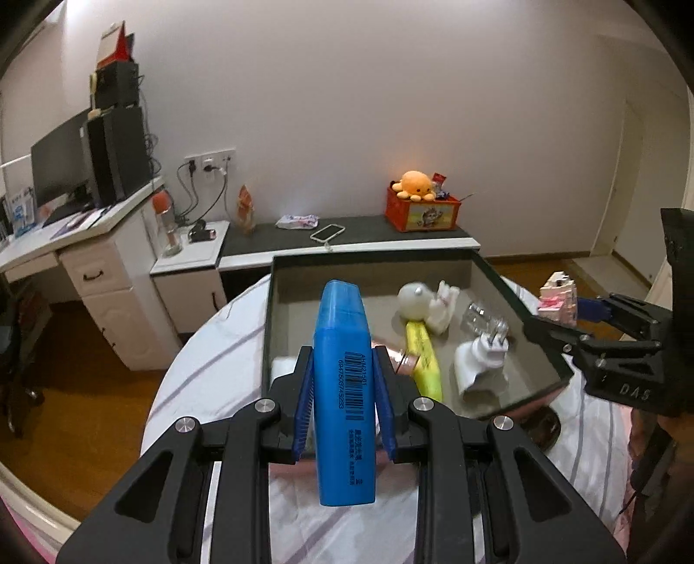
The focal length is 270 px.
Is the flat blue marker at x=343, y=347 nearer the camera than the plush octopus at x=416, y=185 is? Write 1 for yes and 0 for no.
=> 1
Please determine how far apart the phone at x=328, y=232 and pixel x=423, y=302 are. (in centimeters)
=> 93.2 cm or so.
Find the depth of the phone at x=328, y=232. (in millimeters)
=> It's roughly 1168 mm from the lens.
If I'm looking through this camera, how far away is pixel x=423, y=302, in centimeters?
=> Roughly 28.2 cm.
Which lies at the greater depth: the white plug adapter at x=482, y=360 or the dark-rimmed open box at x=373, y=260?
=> The dark-rimmed open box is deeper.
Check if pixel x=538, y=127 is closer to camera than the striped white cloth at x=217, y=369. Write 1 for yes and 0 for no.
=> 0
